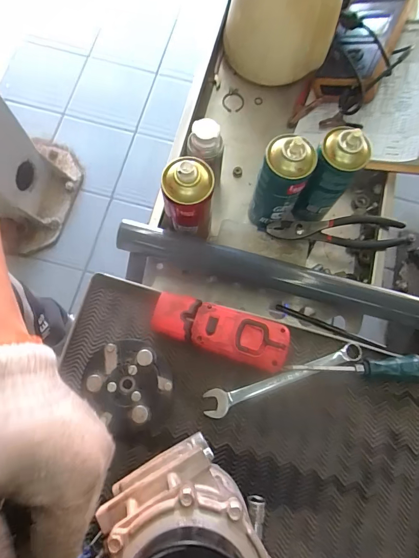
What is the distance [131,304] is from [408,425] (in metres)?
0.360

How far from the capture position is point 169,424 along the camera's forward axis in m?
0.427

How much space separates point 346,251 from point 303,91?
298mm

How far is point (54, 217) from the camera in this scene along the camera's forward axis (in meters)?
1.318

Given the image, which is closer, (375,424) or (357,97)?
(375,424)

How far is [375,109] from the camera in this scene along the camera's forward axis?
1.947 feet

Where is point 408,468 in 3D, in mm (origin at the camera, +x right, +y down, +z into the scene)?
(225, 215, 415)

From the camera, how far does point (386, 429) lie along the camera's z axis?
42.4cm

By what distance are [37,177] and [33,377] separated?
1.213 metres

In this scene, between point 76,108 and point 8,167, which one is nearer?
point 8,167

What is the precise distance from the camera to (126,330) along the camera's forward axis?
45.1cm

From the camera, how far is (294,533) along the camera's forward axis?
40.6 centimetres

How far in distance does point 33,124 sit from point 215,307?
1.350m

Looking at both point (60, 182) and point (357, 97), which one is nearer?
point (357, 97)

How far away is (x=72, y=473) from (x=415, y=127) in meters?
0.625

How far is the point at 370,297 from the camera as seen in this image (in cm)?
49.3

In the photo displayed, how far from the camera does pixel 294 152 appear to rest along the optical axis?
43.4 centimetres

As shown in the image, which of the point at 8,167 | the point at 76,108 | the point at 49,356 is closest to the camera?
the point at 49,356

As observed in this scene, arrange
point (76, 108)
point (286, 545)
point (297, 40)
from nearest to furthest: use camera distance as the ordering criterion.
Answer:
1. point (286, 545)
2. point (297, 40)
3. point (76, 108)

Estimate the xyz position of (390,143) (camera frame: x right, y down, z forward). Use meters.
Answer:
(0.277, -0.209, 0.562)

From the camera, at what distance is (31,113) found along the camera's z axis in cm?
144.5

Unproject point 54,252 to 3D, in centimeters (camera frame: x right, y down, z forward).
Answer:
(-55.7, -9.5, 132.2)

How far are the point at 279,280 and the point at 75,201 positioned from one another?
109.2cm
